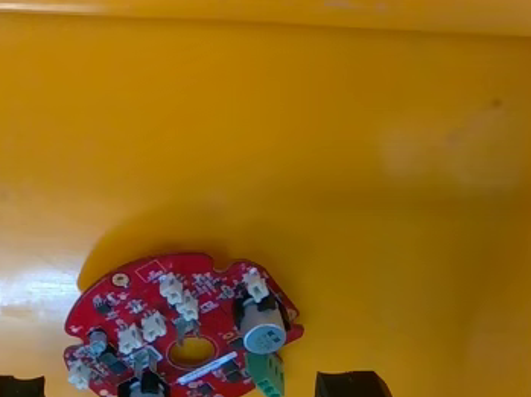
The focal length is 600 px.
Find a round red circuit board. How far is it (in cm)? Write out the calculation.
Position in the image: (180, 333)
Endpoints: (67, 369), (293, 305)
Size in the image = sqrt((293 - 67)^2 + (369 - 305)^2) = 235 px
Physical size ≈ 9.3 cm
Distance from the camera = focal length * physical size / size in the image = 600 * 9.3 / 235 = 23.7 cm
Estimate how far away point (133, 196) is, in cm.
22.5
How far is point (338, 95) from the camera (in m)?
0.210
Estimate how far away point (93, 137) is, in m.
0.216
